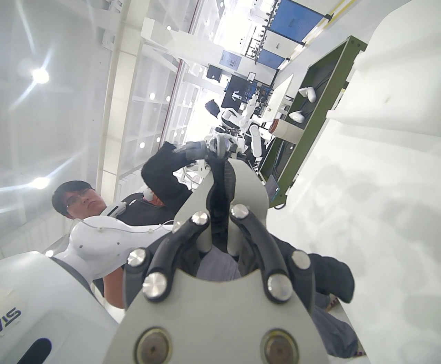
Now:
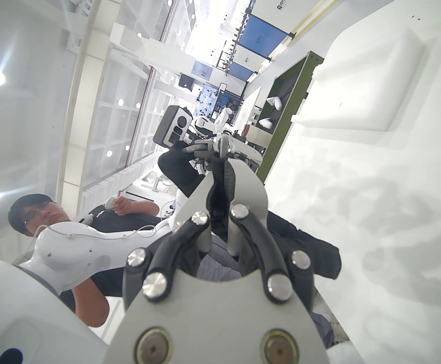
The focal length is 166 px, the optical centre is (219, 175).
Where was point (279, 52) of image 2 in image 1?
[314, 36]
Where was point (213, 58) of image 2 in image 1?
[241, 46]
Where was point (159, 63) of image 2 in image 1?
[187, 55]
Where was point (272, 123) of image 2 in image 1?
[304, 116]
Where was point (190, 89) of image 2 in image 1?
[218, 80]
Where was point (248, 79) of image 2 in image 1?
[279, 66]
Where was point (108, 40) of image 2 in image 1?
[139, 35]
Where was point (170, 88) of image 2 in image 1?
[198, 80]
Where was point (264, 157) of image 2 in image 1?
[293, 154]
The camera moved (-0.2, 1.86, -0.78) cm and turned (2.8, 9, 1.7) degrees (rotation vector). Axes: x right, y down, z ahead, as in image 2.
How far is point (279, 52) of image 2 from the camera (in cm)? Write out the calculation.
In image 1: (314, 36)
Lens distortion: too large to triangulate
Depth by eye ≈ 383.3 cm
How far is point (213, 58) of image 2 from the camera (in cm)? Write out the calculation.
In image 1: (241, 46)
Lens distortion: small
Without the rotation = (241, 46) rotated by (-2.8, -9, -1.7) degrees = (211, 59)
Shift in x = 211 − 213 = -2 px, too small to triangulate
Depth by eye ≈ 575.1 cm
